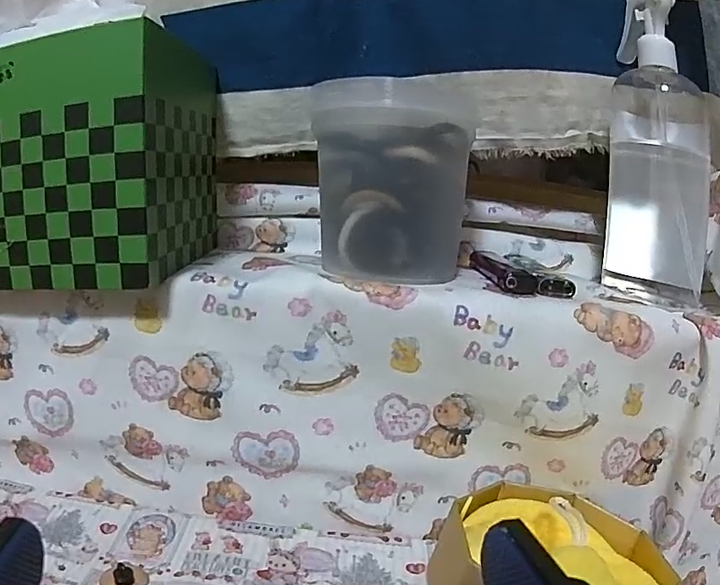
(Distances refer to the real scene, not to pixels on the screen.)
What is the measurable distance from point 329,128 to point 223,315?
0.359 feet

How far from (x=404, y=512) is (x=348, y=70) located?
27.9cm

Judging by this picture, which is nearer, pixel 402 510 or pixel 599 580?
pixel 599 580

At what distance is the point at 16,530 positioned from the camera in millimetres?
77

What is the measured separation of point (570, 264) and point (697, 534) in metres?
0.206

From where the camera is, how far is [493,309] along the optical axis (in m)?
0.246

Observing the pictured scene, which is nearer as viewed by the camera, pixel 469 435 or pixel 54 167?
pixel 54 167

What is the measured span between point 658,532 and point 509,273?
181mm

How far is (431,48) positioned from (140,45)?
18.3cm

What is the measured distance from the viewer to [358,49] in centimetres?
32.6

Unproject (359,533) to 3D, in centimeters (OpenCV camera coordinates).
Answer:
(0.3, 13.5, 27.1)

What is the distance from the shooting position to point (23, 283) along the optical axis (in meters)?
0.223

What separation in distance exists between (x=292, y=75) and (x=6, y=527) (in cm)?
31.2

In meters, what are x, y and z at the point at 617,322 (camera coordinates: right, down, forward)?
(0.134, 0.011, 0.245)

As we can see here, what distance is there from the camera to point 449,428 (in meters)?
0.262

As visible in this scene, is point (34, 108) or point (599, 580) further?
point (34, 108)

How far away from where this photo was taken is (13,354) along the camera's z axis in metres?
0.250

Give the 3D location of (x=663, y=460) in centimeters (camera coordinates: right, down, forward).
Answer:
(18.7, 9.0, 26.2)

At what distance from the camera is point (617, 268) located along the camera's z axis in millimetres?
302

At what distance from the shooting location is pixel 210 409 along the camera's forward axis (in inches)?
10.07

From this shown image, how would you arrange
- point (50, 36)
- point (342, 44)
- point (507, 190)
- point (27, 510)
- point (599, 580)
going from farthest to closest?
point (507, 190) > point (342, 44) > point (27, 510) > point (50, 36) > point (599, 580)

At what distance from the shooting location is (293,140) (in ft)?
1.100

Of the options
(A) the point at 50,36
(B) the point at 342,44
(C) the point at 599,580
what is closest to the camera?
(C) the point at 599,580
